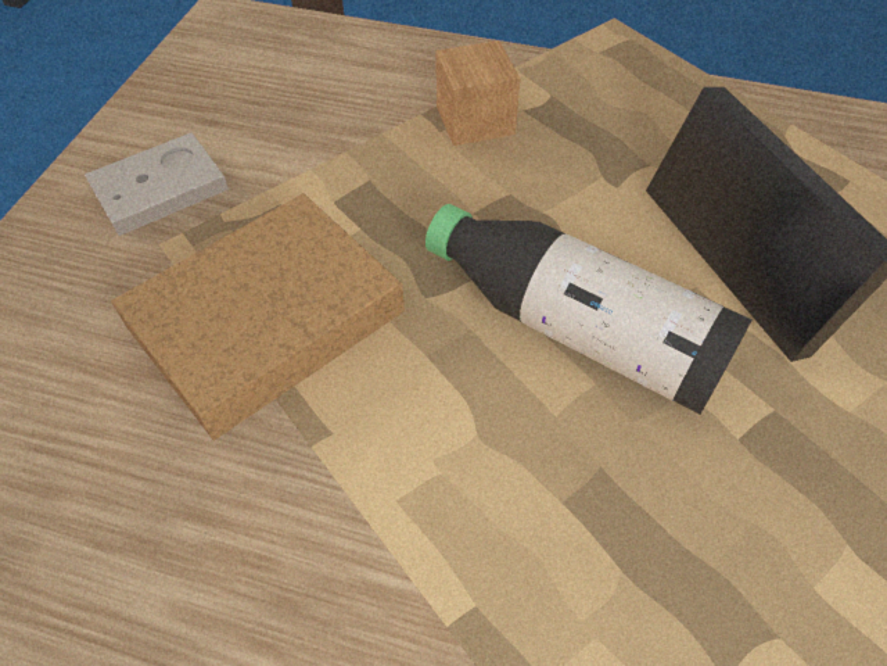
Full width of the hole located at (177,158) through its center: 0.9in
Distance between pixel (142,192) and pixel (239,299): 5.1in
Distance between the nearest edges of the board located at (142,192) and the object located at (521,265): 6.0in
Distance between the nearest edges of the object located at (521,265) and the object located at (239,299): 1.1in
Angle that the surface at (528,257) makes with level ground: 25°
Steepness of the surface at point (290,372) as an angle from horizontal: 90°
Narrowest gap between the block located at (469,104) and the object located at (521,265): 3.6in
